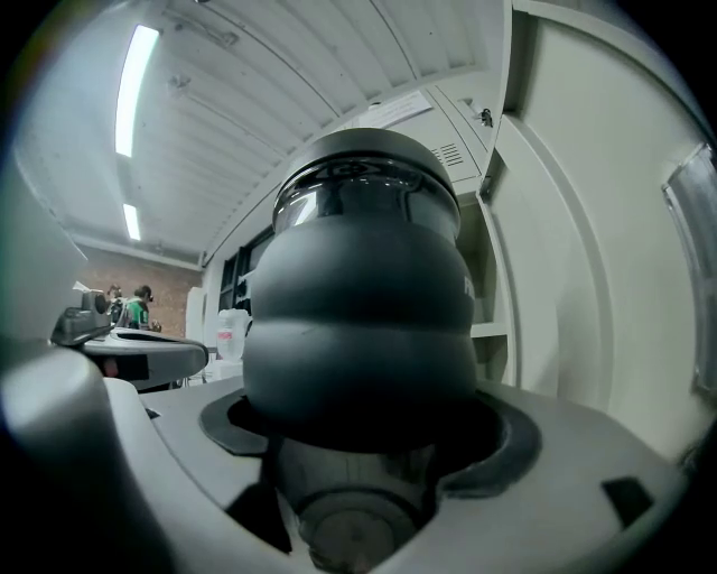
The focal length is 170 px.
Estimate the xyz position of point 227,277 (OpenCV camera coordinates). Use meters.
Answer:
(-2.926, -0.225, 3.161)

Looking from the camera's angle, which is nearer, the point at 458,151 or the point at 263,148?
the point at 458,151

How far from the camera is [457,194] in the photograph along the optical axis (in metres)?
0.246

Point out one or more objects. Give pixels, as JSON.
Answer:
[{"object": "black bottle", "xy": [360, 302]}]

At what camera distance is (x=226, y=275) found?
3.233m

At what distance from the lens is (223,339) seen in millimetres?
1316

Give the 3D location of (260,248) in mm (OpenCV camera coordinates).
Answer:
(-1707, -667, 2587)

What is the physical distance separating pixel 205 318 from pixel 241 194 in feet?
8.990

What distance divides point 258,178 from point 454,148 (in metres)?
2.445

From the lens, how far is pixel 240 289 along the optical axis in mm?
2708

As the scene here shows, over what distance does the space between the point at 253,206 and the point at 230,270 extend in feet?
6.439

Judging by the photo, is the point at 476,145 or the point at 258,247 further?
the point at 258,247

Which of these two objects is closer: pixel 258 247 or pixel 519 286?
pixel 519 286

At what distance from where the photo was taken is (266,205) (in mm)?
1925

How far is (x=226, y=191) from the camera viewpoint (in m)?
1.859

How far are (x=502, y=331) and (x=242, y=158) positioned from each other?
2.565m

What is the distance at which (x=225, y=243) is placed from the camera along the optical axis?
2.716 metres

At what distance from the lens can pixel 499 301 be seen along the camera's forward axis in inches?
11.96
